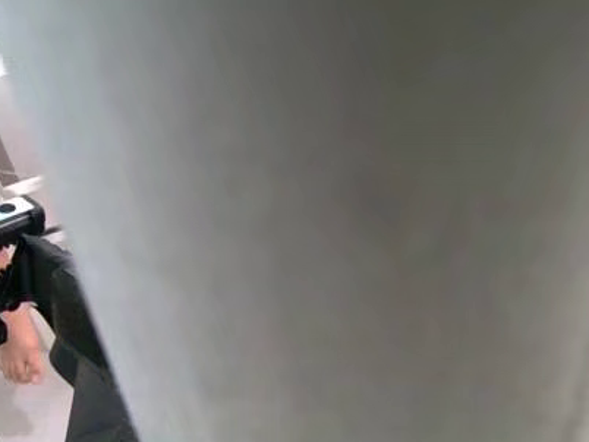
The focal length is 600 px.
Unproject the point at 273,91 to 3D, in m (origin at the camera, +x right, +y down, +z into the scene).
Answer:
(-0.001, -0.009, 0.042)

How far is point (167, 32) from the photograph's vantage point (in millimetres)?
41

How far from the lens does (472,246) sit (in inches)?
1.76

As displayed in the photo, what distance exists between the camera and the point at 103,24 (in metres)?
0.042

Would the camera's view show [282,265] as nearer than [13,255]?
Yes

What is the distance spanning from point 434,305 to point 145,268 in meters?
0.024

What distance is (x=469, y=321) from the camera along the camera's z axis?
0.047 metres

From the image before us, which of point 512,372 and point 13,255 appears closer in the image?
point 512,372

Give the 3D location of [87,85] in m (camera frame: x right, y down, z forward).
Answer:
(-0.015, -0.010, 0.044)

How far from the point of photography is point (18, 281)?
0.191 meters

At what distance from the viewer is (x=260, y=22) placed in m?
0.041

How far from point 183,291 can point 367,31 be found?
2.5cm

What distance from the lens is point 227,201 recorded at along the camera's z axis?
4.5 centimetres

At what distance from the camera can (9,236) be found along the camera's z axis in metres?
0.187

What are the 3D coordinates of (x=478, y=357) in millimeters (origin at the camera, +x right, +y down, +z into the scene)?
(15, 11, 49)

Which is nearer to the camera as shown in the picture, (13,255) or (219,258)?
(219,258)

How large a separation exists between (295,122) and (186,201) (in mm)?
11

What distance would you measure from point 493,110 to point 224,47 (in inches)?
0.74

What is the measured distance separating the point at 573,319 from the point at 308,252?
2.2 cm

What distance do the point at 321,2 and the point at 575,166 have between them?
21 millimetres

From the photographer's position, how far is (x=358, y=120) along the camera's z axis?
0.042 meters
